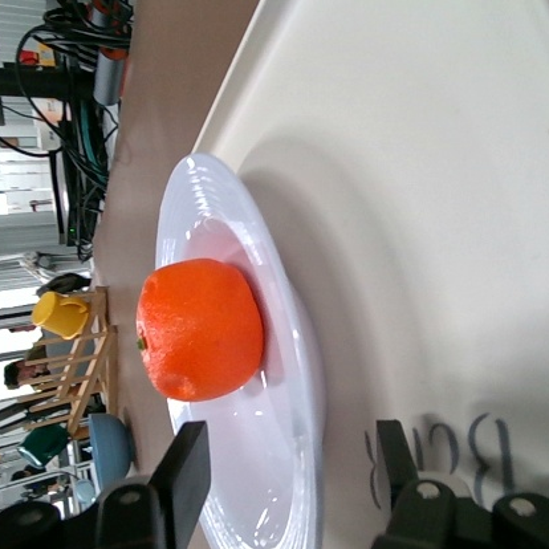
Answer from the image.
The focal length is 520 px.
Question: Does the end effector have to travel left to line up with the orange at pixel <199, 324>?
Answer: yes

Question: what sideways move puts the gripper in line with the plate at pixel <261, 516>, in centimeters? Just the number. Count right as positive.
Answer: -2.0

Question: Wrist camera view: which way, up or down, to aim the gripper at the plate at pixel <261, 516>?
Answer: down

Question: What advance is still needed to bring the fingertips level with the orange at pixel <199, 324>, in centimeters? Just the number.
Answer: 7.9

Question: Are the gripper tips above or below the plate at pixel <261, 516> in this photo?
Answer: above

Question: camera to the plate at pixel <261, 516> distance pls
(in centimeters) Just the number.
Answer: 24.9

